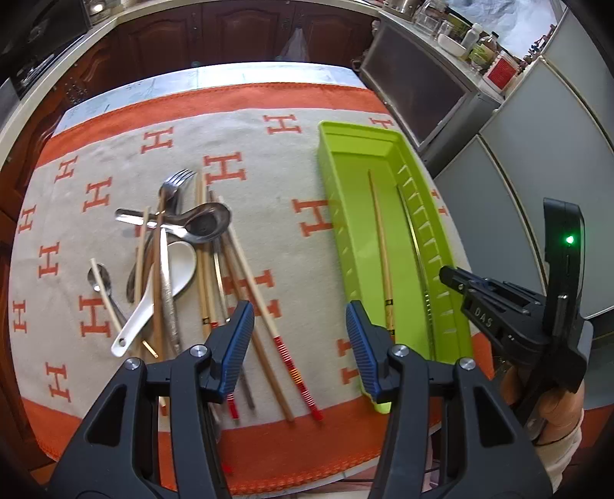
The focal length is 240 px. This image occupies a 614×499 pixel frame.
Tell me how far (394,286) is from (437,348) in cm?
9.1

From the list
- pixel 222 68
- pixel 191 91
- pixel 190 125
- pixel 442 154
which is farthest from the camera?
pixel 442 154

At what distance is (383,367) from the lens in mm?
67

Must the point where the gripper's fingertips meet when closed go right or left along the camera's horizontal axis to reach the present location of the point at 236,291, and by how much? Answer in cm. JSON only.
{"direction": "left", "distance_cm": 5.8}

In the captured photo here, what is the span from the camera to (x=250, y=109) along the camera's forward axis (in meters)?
0.302

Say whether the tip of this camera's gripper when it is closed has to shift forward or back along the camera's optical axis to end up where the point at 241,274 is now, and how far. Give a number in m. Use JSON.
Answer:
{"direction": "forward", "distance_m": 0.083}

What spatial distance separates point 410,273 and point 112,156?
1.356 feet

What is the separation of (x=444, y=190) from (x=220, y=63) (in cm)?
101.0

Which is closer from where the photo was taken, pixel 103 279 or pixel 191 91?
pixel 103 279

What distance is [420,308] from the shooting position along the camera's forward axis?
0.753ft

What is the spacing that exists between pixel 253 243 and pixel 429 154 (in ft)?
2.340

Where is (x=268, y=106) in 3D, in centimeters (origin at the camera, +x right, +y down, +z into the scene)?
(-4.9, -20.3, 31.1)

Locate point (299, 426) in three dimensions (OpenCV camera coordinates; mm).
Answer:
(-1, 168, 165)

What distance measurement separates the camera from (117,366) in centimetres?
15.1

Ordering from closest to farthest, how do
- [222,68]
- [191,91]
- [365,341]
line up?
1. [365,341]
2. [191,91]
3. [222,68]

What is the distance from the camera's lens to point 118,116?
0.261 meters

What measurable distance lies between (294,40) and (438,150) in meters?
0.722

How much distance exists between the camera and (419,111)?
643 millimetres

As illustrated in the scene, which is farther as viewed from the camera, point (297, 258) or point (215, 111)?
point (215, 111)

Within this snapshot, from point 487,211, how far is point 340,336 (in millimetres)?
575

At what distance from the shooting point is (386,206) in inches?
10.77

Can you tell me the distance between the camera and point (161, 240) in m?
0.194

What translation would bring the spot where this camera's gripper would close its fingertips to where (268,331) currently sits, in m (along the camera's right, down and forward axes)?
(-0.028, 0.046, 0.067)

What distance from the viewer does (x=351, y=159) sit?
0.962ft

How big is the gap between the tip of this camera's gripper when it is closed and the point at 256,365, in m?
0.099

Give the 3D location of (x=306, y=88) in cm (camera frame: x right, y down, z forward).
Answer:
(1.0, -26.3, 34.7)

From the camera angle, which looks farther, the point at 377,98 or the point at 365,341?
the point at 377,98
